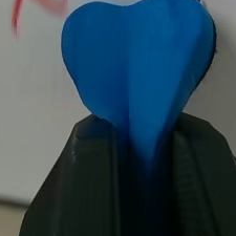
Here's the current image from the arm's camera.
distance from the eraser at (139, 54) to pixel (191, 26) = 1.2 cm.
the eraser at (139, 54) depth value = 8.9 cm.
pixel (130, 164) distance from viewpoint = 8.6 cm.
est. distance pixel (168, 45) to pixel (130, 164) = 2.6 cm.
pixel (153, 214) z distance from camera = 8.5 cm.
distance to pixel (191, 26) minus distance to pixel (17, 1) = -2.3 cm.
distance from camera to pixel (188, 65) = 8.6 cm.
